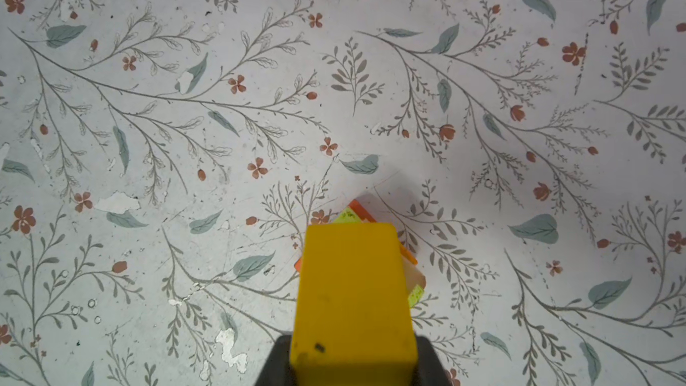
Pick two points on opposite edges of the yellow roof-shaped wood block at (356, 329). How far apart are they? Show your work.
Physical size: about 2.8 cm
Opposite edges: (293, 331), (412, 328)
Size in pixels = sqrt((412 - 293)^2 + (331 - 328)^2) = 119 px
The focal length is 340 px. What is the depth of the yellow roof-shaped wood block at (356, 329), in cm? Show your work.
Distance from the camera = focal length * physical size / size in pixels = 340 * 2.8 / 119 = 8.0 cm
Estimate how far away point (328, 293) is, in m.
0.09
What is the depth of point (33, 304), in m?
0.24
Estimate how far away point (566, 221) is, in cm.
24.1
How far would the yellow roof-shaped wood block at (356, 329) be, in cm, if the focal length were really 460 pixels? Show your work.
Distance from the camera = focal length * physical size / size in pixels = 460 * 2.8 / 119 = 10.8 cm
